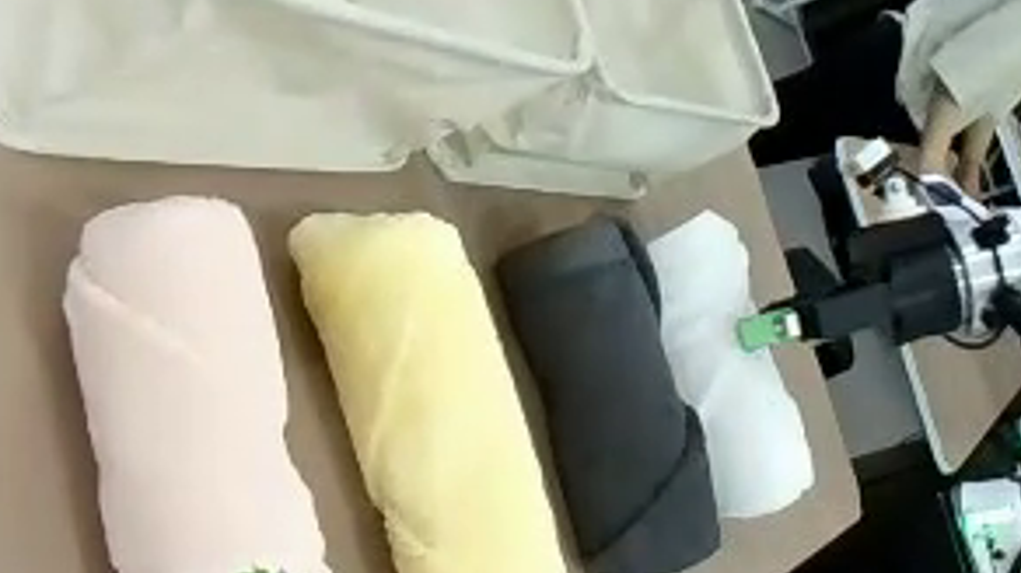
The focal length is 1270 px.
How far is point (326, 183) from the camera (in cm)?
62.9
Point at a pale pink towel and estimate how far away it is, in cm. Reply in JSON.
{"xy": [169, 309], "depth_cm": 42.1}
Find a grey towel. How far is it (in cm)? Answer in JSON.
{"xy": [578, 291], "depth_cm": 70.8}
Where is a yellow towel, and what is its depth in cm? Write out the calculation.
Position in the image: (393, 291)
Opposite edges: (360, 465), (523, 412)
Size in pixels = √((523 - 360)² + (465 - 412)²) = 171 px
True size ≈ 7.8 cm
Depth = focal length · true size / size in pixels = 1270 · 7.8 / 171 = 57.9 cm
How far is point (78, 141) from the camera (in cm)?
47.3
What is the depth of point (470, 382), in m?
0.561
